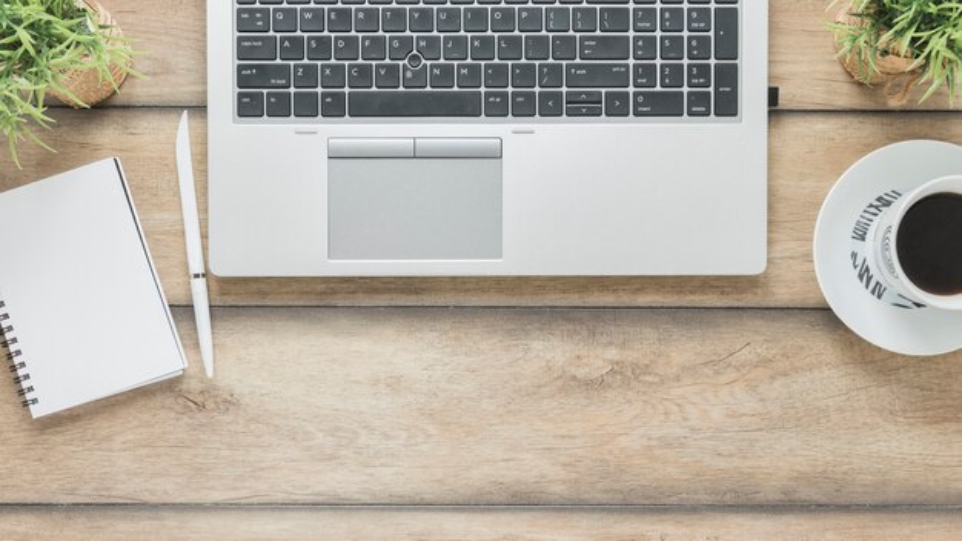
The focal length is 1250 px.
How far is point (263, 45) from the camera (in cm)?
84.2
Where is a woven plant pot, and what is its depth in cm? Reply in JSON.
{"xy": [885, 68], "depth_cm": 84.1}
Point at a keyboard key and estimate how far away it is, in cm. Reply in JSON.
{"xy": [415, 103], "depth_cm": 84.3}
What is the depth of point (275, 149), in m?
0.843
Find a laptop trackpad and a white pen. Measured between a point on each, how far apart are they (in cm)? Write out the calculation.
Laptop trackpad: at (414, 208), depth ≈ 84.8 cm
White pen: at (192, 240), depth ≈ 86.7 cm
Offset in the image plane ≈ 15.6 cm
Depth offset = 86.7 − 84.8 = 1.9 cm
Straight-line distance = √(offset in the image plane² + depth offset²) = √(15.6² + 1.9²) = 15.7 cm
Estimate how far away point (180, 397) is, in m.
0.876
